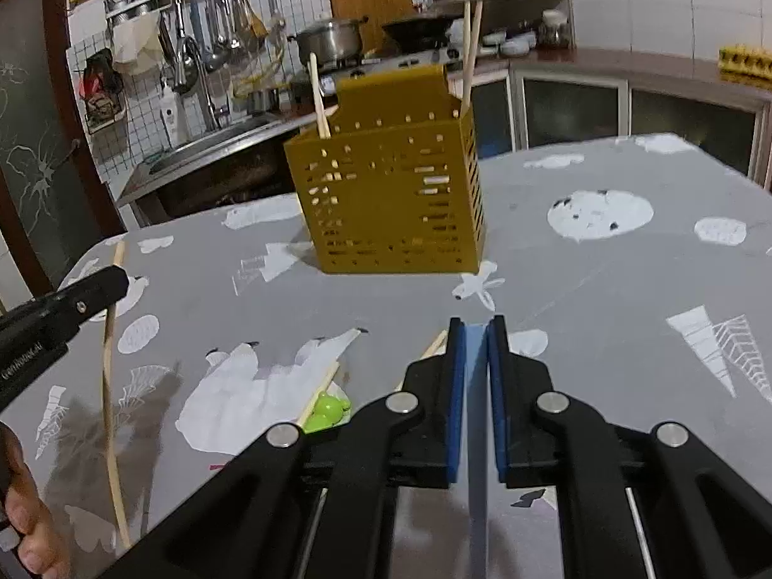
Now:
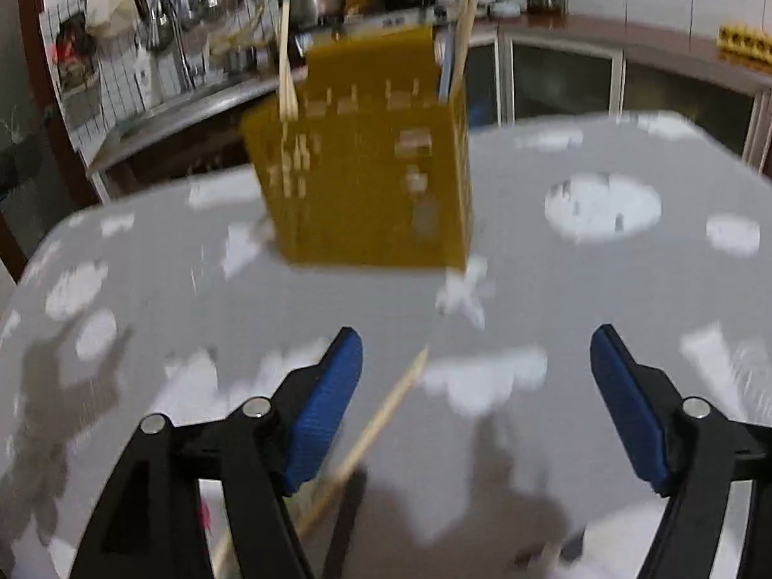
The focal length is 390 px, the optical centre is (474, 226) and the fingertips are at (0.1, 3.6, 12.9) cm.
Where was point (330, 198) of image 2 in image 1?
[359, 213]
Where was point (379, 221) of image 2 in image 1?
[402, 231]
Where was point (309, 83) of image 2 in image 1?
[339, 117]
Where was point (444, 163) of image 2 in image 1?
[456, 180]
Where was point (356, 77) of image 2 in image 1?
[381, 112]
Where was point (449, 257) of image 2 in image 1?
[464, 258]
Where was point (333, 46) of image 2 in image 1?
[358, 81]
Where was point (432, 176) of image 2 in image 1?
[446, 191]
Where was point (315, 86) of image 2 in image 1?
[345, 120]
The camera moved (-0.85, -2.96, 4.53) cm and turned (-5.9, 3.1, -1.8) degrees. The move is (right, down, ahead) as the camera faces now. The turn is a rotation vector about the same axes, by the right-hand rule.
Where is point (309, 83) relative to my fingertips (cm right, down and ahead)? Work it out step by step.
Same point in image 1: (339, 117)
Lens distortion: too large to triangulate
Depth by eye ≈ 28.6 cm
Right of the camera ≈ -13.6 cm
Down from the camera ≈ -11.8 cm
Offset = (right, down, depth) − fingertips = (-13.6, -11.8, 28.6) − (0.1, 3.6, 12.9) = (-13.7, -15.4, 15.7) cm
If I closed now, would that point be between the fingertips? no
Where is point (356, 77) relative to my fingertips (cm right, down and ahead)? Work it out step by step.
Same point in image 1: (381, 112)
Lens distortion: too large to triangulate
Depth by eye ≈ 28.4 cm
Right of the camera ≈ -9.3 cm
Down from the camera ≈ -11.8 cm
Offset = (right, down, depth) − fingertips = (-9.3, -11.8, 28.4) − (0.1, 3.6, 12.9) = (-9.4, -15.4, 15.5) cm
If I closed now, would that point be between the fingertips? no
